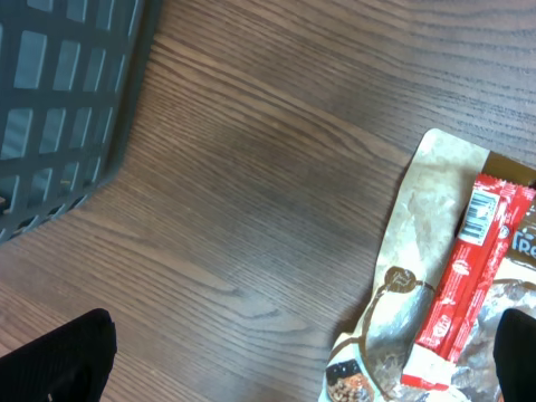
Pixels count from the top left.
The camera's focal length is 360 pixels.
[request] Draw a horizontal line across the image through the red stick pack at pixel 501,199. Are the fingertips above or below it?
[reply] The fingertips appear below the red stick pack at pixel 501,199 in the image.
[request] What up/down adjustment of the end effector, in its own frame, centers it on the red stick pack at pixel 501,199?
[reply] Shift 2.1cm down.
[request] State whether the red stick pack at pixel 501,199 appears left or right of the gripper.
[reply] Should be right.
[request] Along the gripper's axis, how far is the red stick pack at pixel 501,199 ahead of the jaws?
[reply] About 12.4cm, forward only.
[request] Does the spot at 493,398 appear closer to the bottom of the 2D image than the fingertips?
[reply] Yes.
